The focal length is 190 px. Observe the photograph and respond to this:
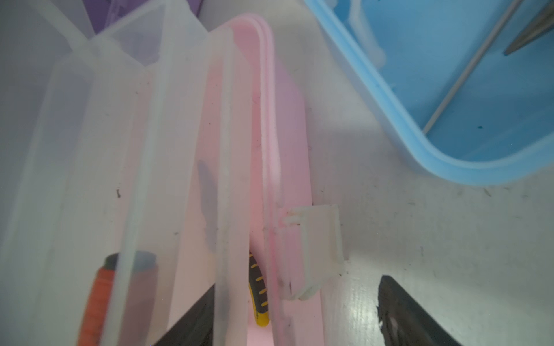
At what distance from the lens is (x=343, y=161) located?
0.16 metres

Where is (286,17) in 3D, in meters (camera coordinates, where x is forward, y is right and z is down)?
(0.191, 0.004, -0.146)

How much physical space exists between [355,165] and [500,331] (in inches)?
4.85

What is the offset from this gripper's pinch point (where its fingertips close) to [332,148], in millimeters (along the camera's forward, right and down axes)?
(68, 37, -73)

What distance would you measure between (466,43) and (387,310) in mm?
165

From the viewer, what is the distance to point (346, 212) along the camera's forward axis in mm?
154

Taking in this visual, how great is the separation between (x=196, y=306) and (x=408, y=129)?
113 mm

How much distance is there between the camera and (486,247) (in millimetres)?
119

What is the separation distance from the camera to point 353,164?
0.15 meters

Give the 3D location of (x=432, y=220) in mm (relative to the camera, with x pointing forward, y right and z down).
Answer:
(131, 102, 28)

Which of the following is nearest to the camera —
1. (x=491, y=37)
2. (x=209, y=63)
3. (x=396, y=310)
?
(x=396, y=310)

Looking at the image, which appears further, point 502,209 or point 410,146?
point 502,209

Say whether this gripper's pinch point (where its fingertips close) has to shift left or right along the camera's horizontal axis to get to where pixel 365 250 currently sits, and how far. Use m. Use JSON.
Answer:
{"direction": "right", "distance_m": 0.058}

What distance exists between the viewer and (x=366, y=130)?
152mm

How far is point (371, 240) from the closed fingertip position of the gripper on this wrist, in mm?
80

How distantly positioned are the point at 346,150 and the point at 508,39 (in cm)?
11.5

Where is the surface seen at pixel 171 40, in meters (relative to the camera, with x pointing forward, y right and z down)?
(0.085, -0.049, -0.056)

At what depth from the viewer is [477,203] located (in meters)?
0.12

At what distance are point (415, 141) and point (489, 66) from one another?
0.320ft

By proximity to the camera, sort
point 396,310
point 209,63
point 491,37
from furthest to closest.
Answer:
point 491,37 → point 209,63 → point 396,310

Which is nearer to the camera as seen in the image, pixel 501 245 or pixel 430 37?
pixel 501 245

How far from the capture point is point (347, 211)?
154mm

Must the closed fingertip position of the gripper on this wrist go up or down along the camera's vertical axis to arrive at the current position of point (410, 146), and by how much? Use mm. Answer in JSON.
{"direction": "up", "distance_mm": 64}

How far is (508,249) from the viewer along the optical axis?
0.12 meters

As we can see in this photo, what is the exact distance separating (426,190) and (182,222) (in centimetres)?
15.1

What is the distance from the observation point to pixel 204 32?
0.10 m

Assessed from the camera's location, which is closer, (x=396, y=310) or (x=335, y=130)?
(x=396, y=310)
